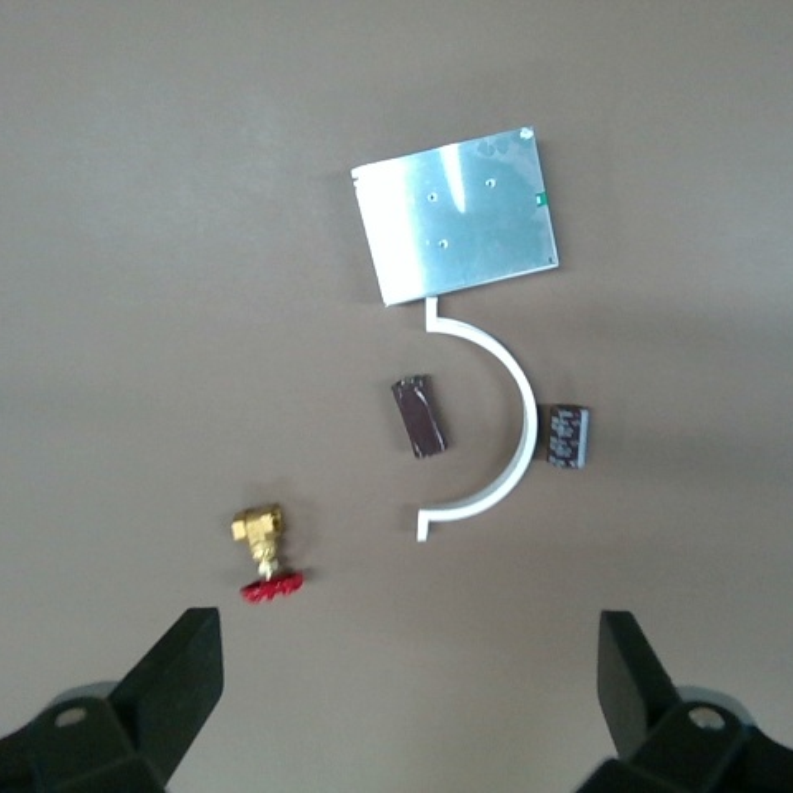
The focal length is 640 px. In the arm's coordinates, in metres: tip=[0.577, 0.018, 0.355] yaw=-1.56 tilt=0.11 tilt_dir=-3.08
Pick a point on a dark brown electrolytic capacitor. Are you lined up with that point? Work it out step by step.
Dark brown electrolytic capacitor: at (413, 395)
Where the gripper would land: (434, 393)
Offset right in the image ≈ -0.016 m
Offset up in the image ≈ 0.003 m
Image right, in the arm's axes = (cos(yaw), sin(yaw)) = (cos(-1.56), sin(-1.56)) = (0.011, -1.000)
Image up, in the arm's axes = (-sin(yaw), cos(yaw)) = (1.000, 0.011)
Move = offset right × image right + offset up × image up = -0.016 × (0.011, -1.000) + 0.003 × (1.000, 0.011) = (0.003, 0.016) m
Goal = tip + move = (0.577, 0.018) + (0.003, 0.016) = (0.580, 0.034) m
Distance to move = √(0.003² + 0.016²) = 0.016 m
Lined up (within 0.02 m)? 0.016 < 0.02, so yes
